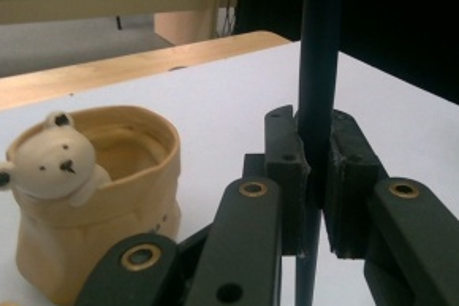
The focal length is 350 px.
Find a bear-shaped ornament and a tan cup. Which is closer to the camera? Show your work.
Bear-shaped ornament: pixel (54, 172), depth ≈ 12.5 cm
Tan cup: pixel (68, 235), depth ≈ 15.0 cm
Depths: 12.5 < 15.0
Closer: bear-shaped ornament
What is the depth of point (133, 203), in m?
0.160
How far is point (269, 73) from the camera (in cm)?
45.6
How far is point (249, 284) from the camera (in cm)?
5.0
